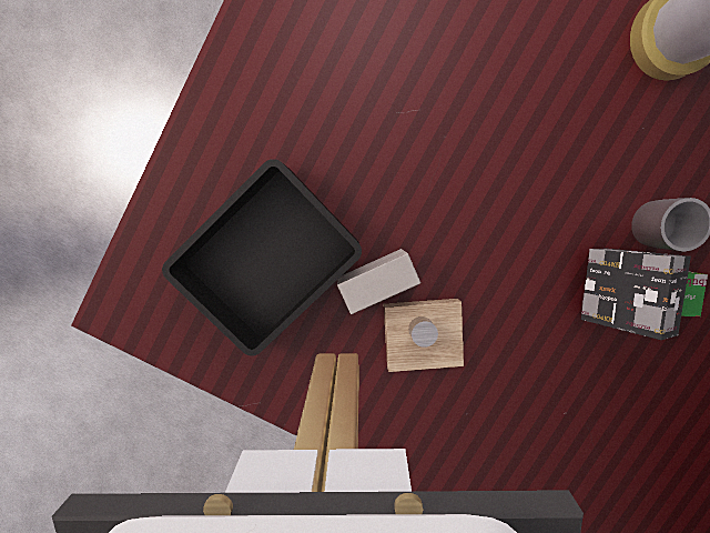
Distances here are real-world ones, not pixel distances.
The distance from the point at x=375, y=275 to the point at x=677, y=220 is 355 mm.
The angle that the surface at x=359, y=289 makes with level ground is 0 degrees.
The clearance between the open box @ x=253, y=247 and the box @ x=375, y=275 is 4 mm.
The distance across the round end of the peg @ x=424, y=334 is 29 mm.
